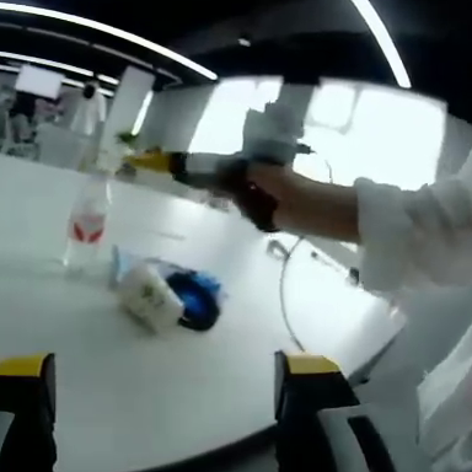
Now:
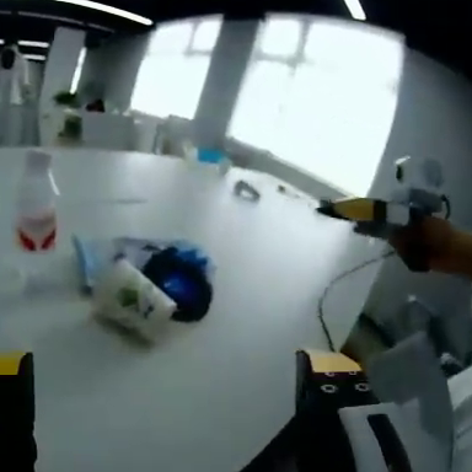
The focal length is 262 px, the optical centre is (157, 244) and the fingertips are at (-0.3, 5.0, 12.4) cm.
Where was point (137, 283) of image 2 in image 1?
[155, 283]
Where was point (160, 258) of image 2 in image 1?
[181, 276]
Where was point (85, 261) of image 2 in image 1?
[119, 264]
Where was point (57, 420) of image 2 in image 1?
[74, 378]
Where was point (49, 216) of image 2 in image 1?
[101, 216]
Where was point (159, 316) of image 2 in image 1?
[167, 310]
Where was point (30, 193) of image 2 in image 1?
[88, 194]
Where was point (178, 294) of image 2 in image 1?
[190, 305]
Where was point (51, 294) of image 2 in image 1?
[86, 283]
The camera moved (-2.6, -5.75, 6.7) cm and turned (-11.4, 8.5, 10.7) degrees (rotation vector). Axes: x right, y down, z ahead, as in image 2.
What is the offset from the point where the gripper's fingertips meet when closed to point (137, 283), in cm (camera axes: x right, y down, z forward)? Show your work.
In image 1: (155, 283)
Lens distortion: small
Corrected for the turn = (155, 283) rotated by (11.4, -8.5, -10.7) degrees = (119, 234)
Parallax in y = 234 - 283 = -49 px
Pixels from centre = 234 - 244 = -10 px
Depth = (focal length * move down - pixels from centre * move ahead) / parallax = (262 * (-5.75) - (-10) * 6.7) / (-49) = (-1506.5 - (-67)) / (-49) = -1439.5 / (-49) = 29.4 cm
Right of the camera = (x - centre x) * depth / focal length = (137 - 157) * 29.4 / 262 = -2.2 cm
Down from the camera = (y - centre y) * depth / focal length = (283 - 244) * 29.4 / 262 = 4.4 cm
From the fingertips = (right, down, depth) - fingertips = (-2.2, 4.4, 29.4) - (-0.3, 5.0, 12.4) = (-1.9, -0.6, 17.0) cm
Would the fingertips close on that exact spot? no
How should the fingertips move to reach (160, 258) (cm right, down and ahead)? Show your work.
In image 1: (181, 276)
Lens distortion: small
Corrected for the turn = (181, 276) rotated by (11.4, -8.5, -10.7) degrees = (143, 223)
Parallax in y = 223 - 258 = -35 px
Pixels from centre = 223 - 244 = -21 px
Depth = (focal length * move down - pixels from centre * move ahead) / parallax = (262 * (-5.75) - (-21) * 6.7) / (-35) = (-1506.5 - (-140.7)) / (-35) = -1365.8 / (-35) = 39.0 cm
Right of the camera = (x - centre x) * depth / focal length = (160 - 157) * 39.0 / 262 = 0.4 cm
Down from the camera = (y - centre y) * depth / focal length = (258 - 244) * 39.0 / 262 = 2.1 cm
From the fingertips = (right, down, depth) - fingertips = (0.4, 2.1, 39.0) - (-0.3, 5.0, 12.4) = (0.7, -2.9, 26.6) cm
Would the fingertips close on that exact spot? no
